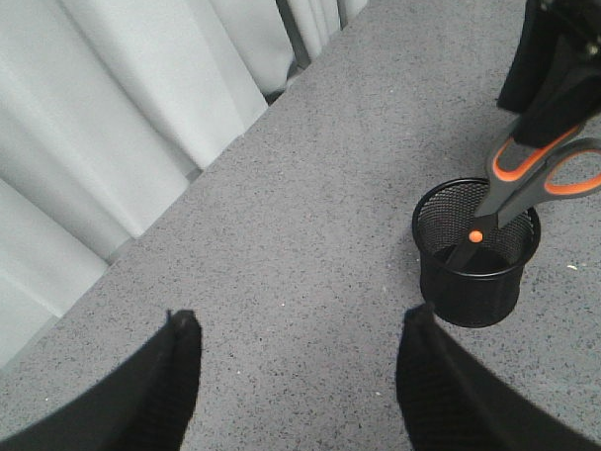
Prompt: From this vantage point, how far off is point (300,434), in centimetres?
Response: 39.5

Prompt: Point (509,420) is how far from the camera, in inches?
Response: 2.9

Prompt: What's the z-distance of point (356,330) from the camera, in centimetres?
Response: 43.4

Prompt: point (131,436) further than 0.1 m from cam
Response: No.

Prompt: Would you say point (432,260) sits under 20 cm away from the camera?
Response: No.

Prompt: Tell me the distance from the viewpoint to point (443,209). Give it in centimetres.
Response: 40.1

